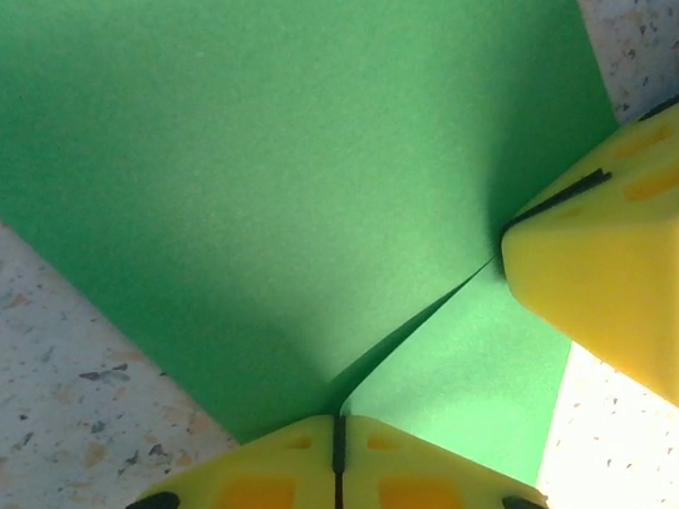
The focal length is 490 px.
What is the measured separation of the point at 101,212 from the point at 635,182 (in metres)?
0.08

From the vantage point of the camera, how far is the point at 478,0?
8.5 cm

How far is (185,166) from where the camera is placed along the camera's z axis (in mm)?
72

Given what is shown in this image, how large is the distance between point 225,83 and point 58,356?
4.8 cm

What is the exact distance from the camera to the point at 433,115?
86mm

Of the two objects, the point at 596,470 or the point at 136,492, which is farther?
the point at 596,470

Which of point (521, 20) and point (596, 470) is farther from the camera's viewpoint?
point (596, 470)

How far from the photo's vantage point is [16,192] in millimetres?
65

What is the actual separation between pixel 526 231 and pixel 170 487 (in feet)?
0.23

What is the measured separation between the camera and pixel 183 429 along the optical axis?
0.269 ft

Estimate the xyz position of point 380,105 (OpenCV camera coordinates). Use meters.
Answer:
(0.007, -0.025, 0.082)

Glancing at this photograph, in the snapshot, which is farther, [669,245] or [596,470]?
[596,470]

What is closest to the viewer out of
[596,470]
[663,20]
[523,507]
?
[523,507]

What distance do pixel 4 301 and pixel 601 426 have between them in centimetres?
13.5

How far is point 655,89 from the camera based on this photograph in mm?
106

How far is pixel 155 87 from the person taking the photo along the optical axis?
68 millimetres

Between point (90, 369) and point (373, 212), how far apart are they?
0.05m

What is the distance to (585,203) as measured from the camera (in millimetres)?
82

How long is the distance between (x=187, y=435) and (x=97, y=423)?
15mm

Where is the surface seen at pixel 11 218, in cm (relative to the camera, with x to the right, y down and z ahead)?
(-4.5, -0.5, 6.5)

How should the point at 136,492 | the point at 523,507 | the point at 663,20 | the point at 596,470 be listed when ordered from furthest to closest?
the point at 596,470 → the point at 663,20 → the point at 136,492 → the point at 523,507

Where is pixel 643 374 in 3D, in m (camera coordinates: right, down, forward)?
(0.048, 0.019, 0.076)

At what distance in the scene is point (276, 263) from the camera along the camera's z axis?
0.08 m
